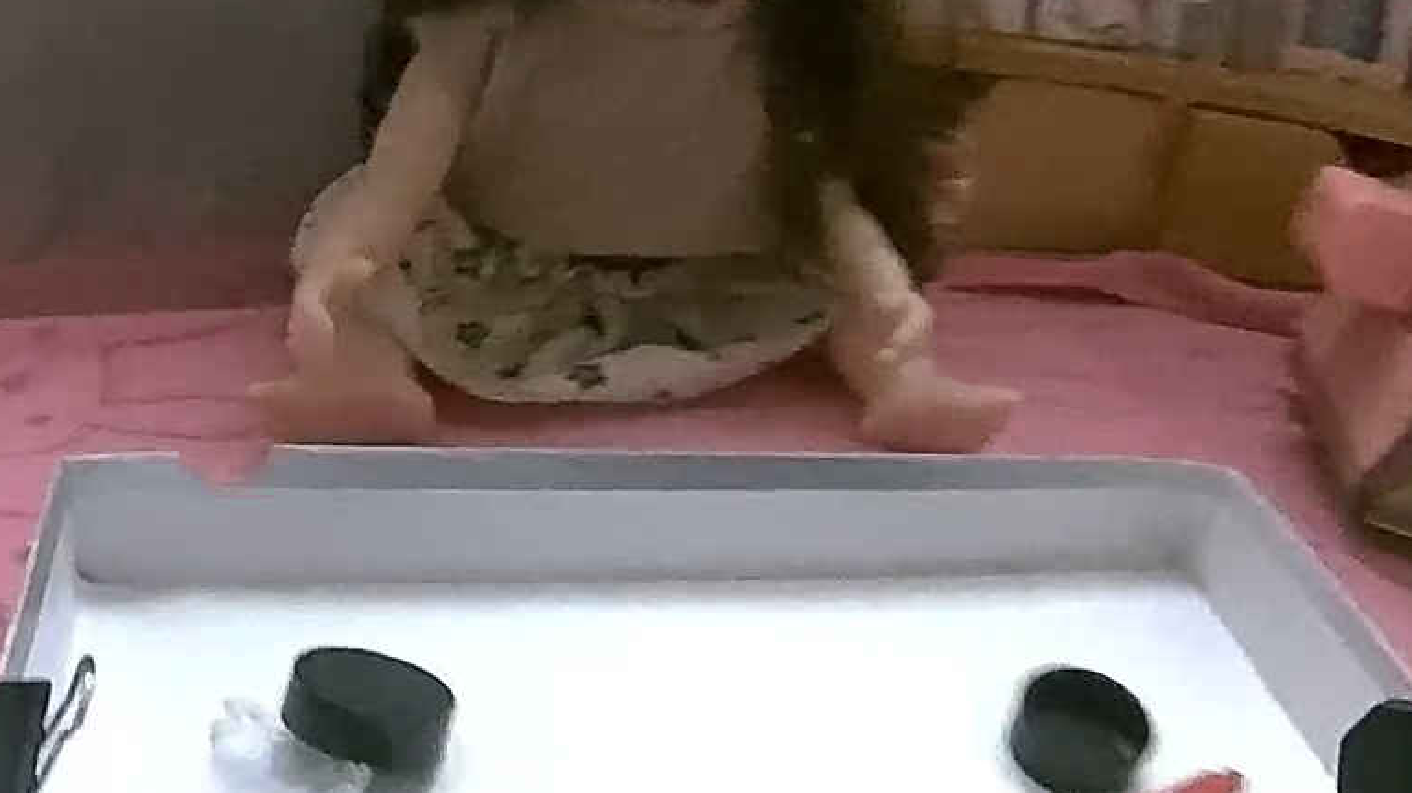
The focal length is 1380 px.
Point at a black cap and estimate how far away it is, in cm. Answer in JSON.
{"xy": [367, 714], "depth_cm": 25.8}
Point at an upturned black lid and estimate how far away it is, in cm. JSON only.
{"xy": [1085, 733], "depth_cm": 29.1}
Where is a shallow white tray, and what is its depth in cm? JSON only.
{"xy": [726, 494], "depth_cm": 32.5}
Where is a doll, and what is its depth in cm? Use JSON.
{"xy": [652, 122], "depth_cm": 37.7}
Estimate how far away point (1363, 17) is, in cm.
52.9
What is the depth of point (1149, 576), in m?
0.353
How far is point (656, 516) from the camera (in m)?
0.323
